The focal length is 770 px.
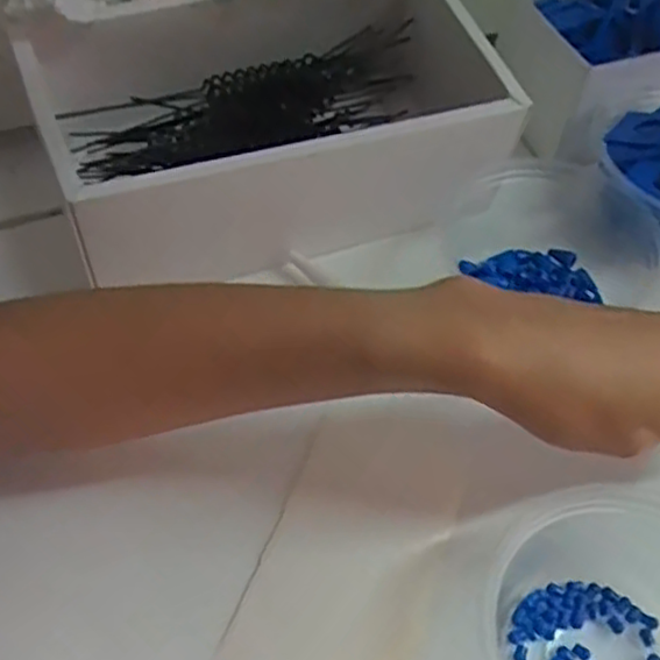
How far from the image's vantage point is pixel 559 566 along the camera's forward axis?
0.346 m

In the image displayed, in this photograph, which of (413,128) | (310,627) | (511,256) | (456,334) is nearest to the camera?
(456,334)

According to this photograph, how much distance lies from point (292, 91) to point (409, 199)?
10.7 cm

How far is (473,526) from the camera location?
35.7 cm

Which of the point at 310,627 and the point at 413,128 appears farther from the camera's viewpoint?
the point at 413,128

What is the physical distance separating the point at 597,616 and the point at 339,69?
0.331m

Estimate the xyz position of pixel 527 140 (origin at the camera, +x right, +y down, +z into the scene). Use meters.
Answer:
(0.123, -0.118, 0.484)

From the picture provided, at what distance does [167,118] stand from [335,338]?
0.792ft

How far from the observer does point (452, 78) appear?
0.479m

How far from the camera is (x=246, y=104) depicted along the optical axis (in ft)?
1.512

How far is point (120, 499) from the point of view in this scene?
0.361 meters

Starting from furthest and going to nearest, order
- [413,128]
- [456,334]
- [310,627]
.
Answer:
[413,128] > [310,627] > [456,334]

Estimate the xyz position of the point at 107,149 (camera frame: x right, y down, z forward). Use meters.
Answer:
(-0.122, -0.099, 0.429)

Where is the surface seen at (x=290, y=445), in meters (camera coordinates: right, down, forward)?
(-0.019, 0.056, 0.376)

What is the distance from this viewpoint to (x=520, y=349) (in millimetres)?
260

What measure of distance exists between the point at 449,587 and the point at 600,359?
5.43 inches

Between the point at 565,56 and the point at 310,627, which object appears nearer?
the point at 310,627

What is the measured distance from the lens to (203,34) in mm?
433

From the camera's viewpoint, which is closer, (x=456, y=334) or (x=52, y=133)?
(x=456, y=334)

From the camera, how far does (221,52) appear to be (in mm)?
450

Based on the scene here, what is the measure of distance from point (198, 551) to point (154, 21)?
0.894 feet

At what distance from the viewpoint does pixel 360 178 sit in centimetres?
40.1

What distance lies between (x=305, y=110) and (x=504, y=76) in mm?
124
